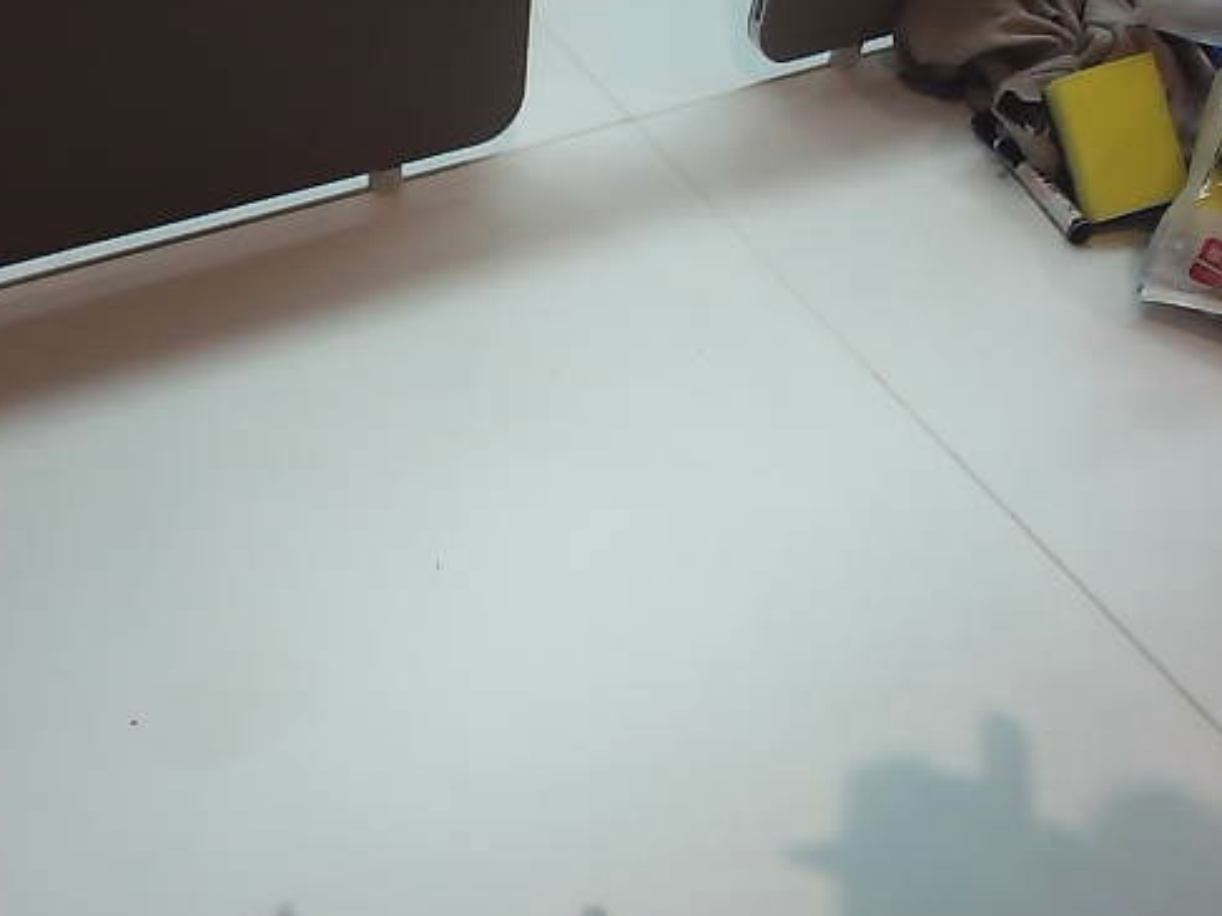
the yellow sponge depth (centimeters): 80
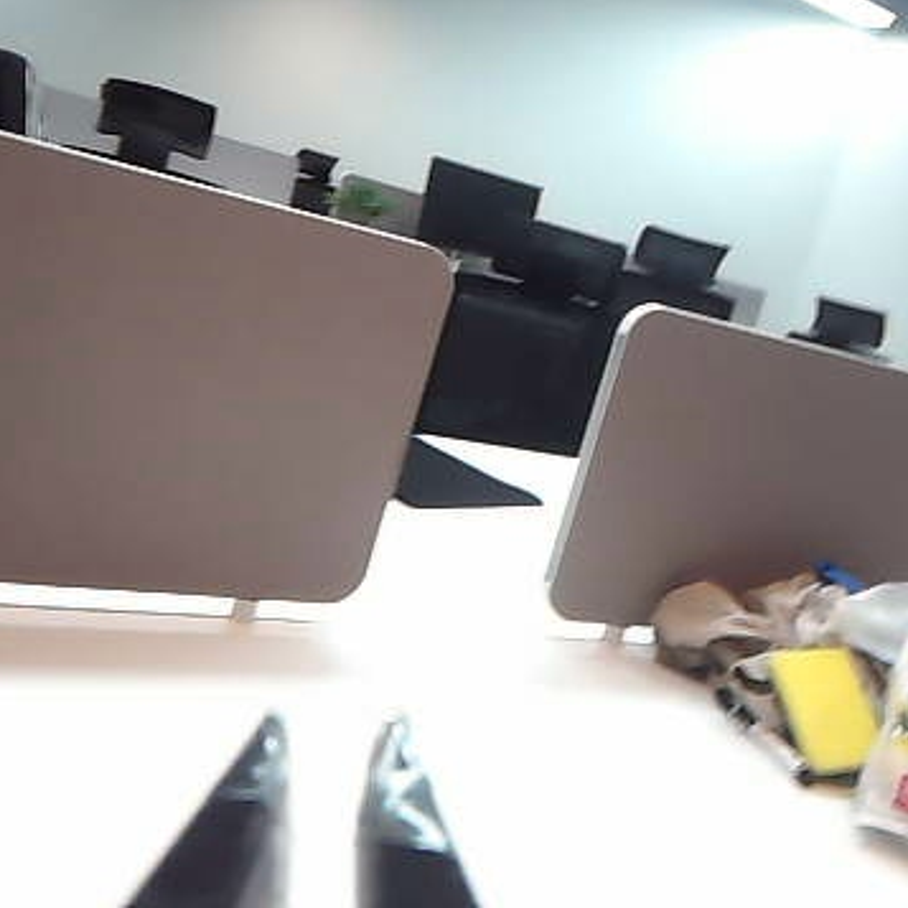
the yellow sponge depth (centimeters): 101
